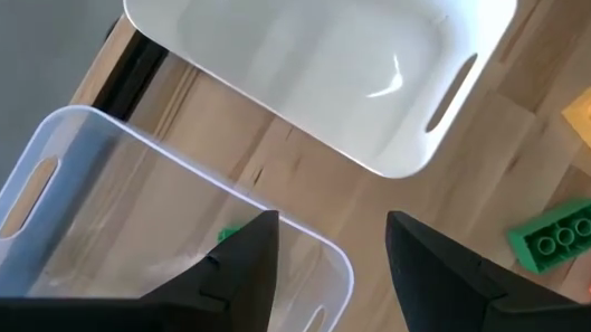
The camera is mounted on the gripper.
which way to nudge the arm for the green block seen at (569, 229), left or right right
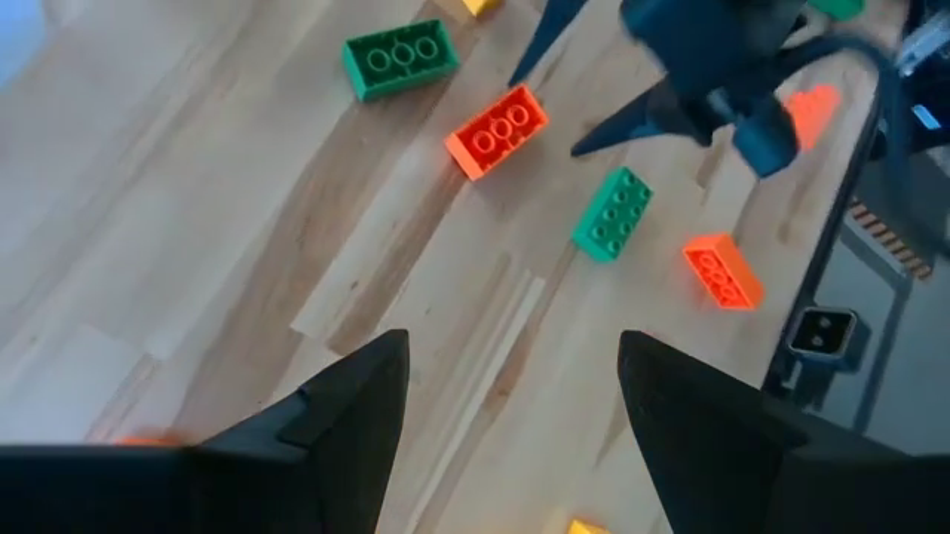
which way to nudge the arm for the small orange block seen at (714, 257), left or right right
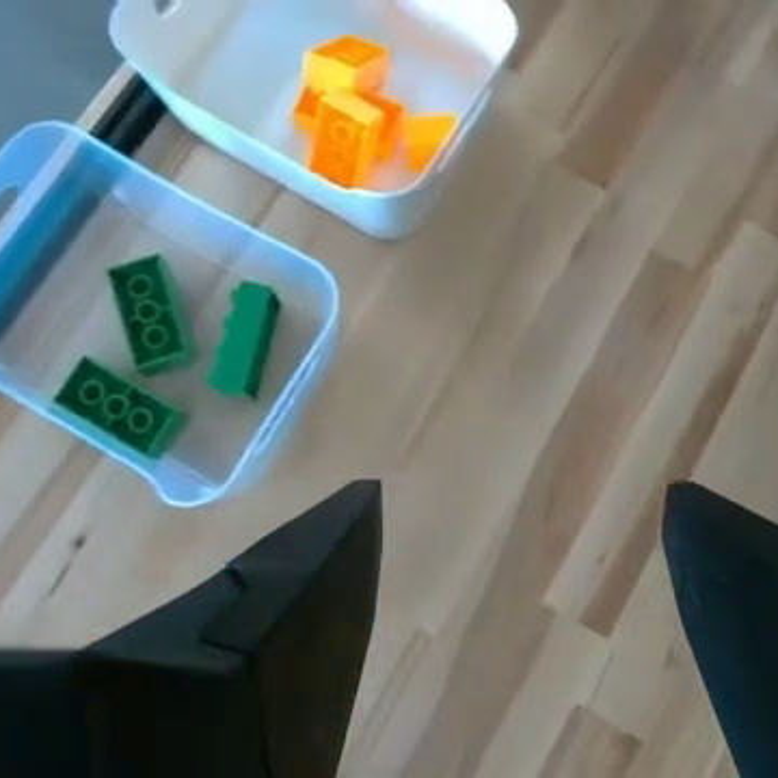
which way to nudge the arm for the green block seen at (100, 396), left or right left
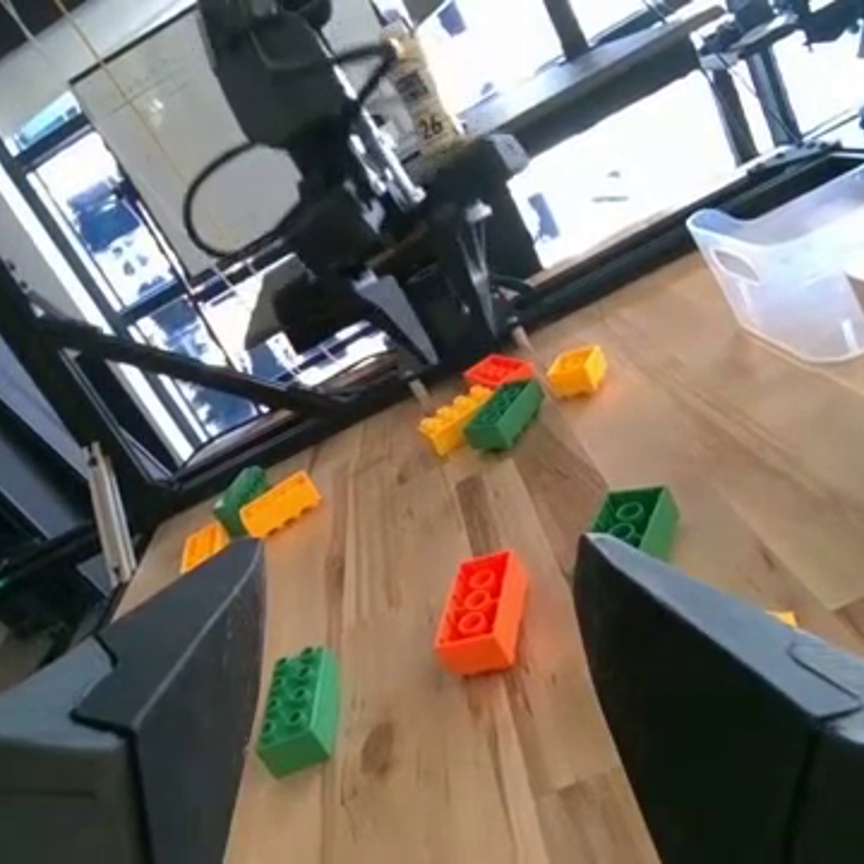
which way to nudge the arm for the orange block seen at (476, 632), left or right right
